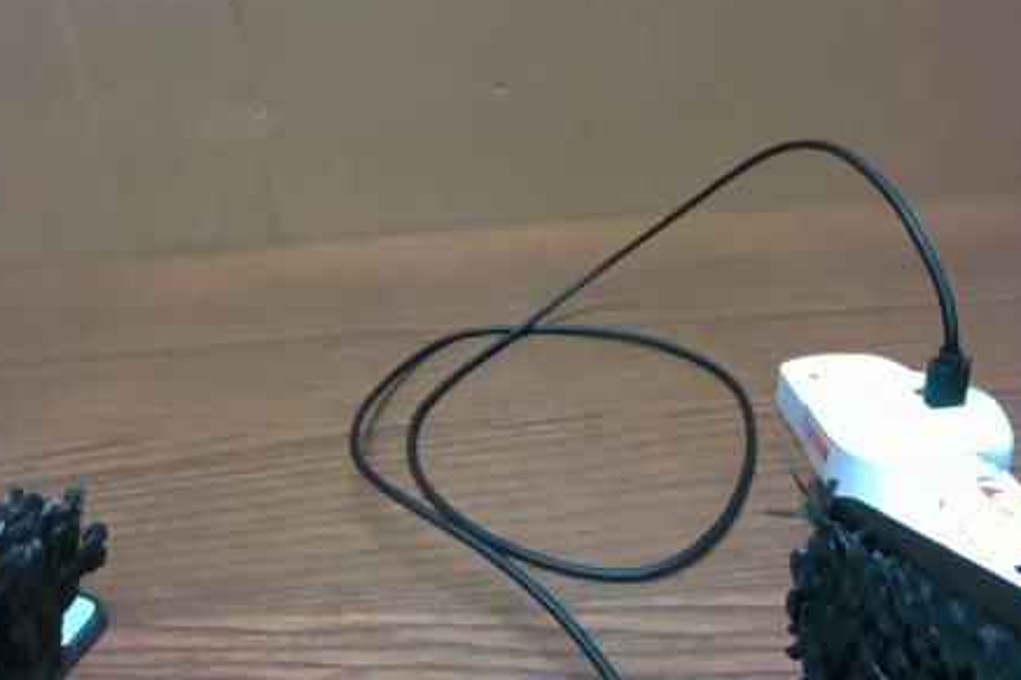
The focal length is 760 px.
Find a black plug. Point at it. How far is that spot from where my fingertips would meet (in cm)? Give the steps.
Where the fingertips would meet: pixel (445, 534), depth ≈ 9.5 cm
Black plug: pixel (949, 368), depth ≈ 28.1 cm
Ahead = object depth - fingertip depth = 28.1 - 9.5 = 18.6 cm
Right of the fingertips ≈ 18.8 cm
Down from the fingertips ≈ 0.7 cm
Straight-line distance = √(ahead² + right² + down²) = √(18.6² + 18.8² + 0.7²) = 26.5 cm
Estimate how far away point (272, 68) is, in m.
0.581
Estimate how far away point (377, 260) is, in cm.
58.9
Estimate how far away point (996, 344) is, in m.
0.407
